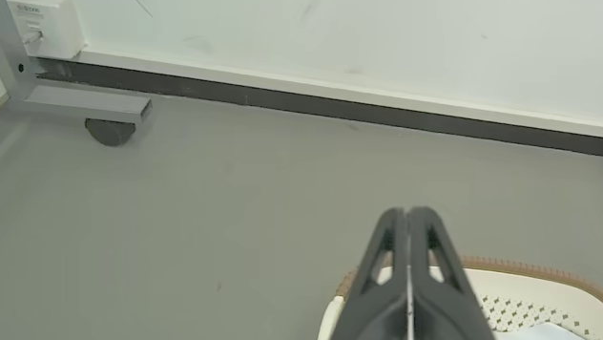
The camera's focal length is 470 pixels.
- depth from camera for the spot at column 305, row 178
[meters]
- 0.748 m.
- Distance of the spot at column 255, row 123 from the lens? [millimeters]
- 848 mm.
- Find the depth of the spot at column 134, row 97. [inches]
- 29.7 in.
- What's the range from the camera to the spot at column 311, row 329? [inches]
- 21.9 in.
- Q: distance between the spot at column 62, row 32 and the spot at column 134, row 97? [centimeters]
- 17.2 cm.
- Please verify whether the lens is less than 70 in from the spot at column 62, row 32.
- Yes.
